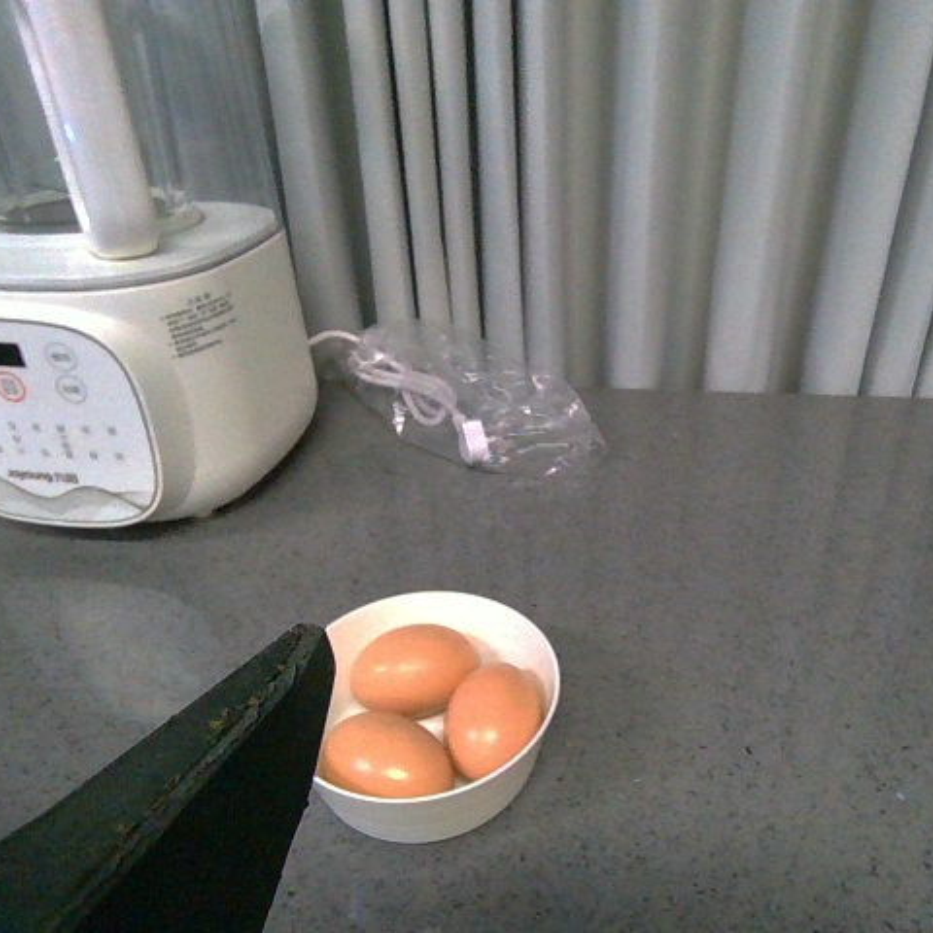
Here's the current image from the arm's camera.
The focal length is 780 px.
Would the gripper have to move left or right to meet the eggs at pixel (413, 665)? left
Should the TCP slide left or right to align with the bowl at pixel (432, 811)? left
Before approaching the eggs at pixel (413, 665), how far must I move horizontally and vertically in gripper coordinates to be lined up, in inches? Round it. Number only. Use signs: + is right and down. (-3, 7)
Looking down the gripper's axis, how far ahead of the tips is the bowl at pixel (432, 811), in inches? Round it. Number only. 4
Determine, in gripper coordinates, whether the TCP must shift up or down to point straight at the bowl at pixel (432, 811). down
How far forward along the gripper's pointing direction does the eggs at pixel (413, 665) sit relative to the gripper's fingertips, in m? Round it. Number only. 0.18
